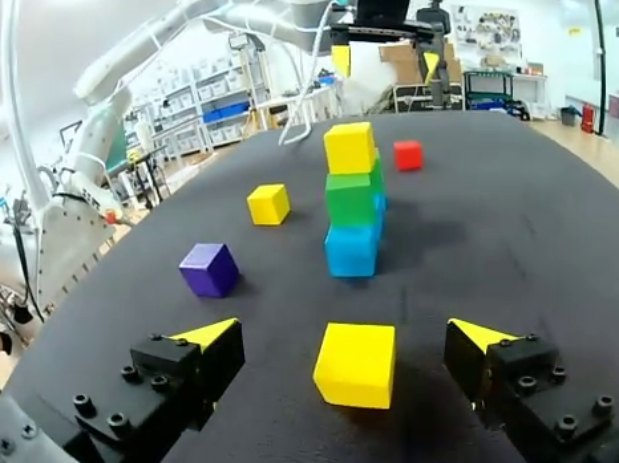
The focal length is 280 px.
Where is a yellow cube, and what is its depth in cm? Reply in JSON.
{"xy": [355, 364], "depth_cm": 10.2}
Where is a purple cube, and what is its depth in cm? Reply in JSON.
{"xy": [210, 271], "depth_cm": 17.5}
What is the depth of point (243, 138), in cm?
434.9
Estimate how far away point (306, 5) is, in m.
0.377
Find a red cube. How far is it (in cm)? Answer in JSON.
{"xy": [408, 149], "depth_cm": 33.0}
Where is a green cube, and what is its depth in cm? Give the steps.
Location: (350, 194)
Edges: (326, 200), (373, 200)
Span in the image = 373 - 326 = 47 px
Physical span ≈ 3.1 cm
Depth = focal length · physical span / span in the image = 280 · 3.1 / 47 = 18.5 cm
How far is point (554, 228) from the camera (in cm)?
19.7
